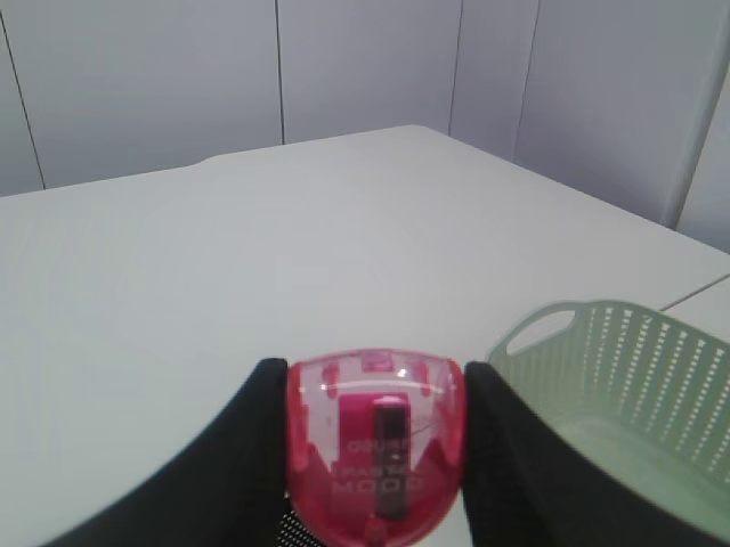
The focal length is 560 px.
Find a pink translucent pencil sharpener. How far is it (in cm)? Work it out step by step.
Pixel: (376, 424)
Edge pixels: (288, 448), (462, 448)
Span in pixels = 462 - 288 = 174 px
Physical span ≈ 3.2 cm
Distance = focal length * physical span / span in pixels = 560 * 3.2 / 174 = 10.3 cm
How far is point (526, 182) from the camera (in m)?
0.803
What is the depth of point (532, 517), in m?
0.070
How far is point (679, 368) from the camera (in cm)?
37.1
